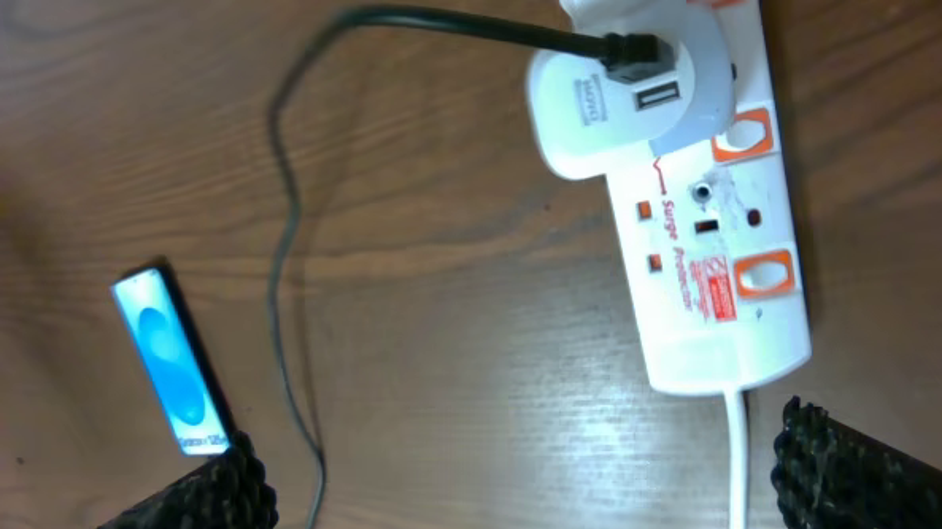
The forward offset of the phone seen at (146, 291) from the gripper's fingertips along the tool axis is 28.4 centimetres.
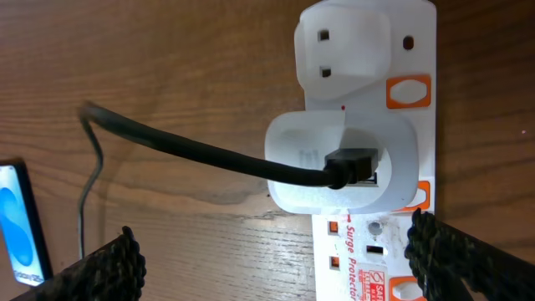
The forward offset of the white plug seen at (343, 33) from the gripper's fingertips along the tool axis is 7.5 centimetres.
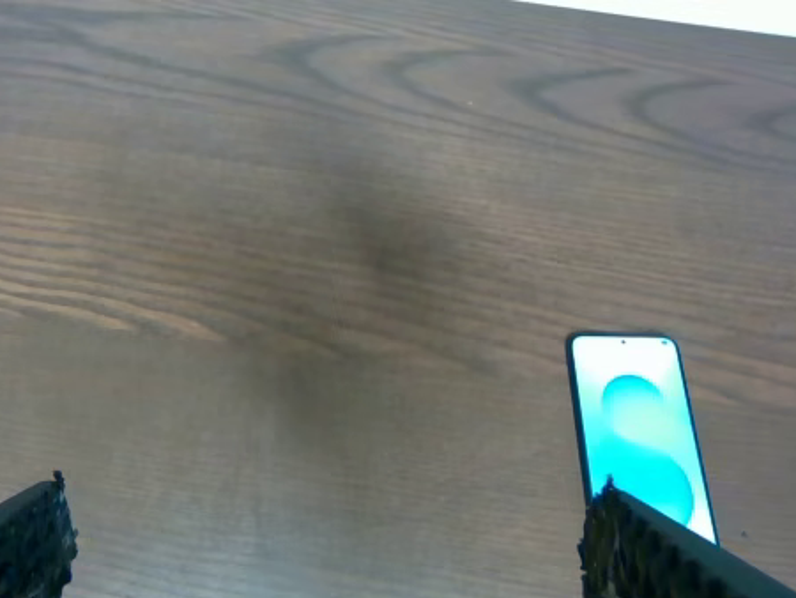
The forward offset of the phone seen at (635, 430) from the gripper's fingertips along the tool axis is 22.6 centimetres.
